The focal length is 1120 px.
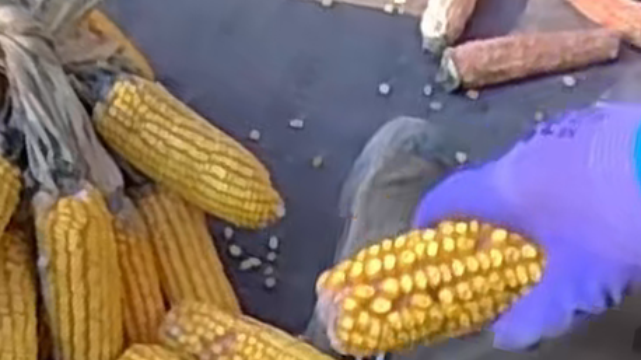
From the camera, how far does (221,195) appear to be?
84.7 centimetres

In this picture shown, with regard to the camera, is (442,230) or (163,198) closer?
(442,230)

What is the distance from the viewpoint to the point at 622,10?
1.253 metres

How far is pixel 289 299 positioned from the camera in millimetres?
997

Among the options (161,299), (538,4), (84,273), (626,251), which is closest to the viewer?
(626,251)

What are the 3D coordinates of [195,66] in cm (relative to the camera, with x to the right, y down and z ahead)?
(-13.4, -12.1, 120.3)

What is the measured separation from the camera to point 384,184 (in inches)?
35.29

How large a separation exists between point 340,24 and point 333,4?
0.142 feet

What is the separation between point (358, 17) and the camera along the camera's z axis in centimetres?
127.6

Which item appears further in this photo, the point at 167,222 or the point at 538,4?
the point at 538,4

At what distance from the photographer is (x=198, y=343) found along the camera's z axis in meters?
0.815

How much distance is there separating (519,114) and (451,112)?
0.226ft

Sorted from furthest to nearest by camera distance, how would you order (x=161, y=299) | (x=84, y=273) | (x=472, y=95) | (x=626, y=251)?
(x=472, y=95) → (x=161, y=299) → (x=84, y=273) → (x=626, y=251)

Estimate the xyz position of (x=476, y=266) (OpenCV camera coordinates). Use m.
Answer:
(0.069, 0.039, 0.503)

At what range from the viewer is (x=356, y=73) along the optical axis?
1204 mm

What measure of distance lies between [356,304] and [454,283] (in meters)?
0.045

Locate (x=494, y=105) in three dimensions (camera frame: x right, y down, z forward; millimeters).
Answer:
(178, -75, 1178)

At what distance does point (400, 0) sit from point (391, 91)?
0.167m

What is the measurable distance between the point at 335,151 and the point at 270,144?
69 mm

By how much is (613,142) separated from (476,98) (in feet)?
2.304

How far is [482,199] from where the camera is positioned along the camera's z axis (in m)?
0.505

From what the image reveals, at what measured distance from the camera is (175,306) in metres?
0.841
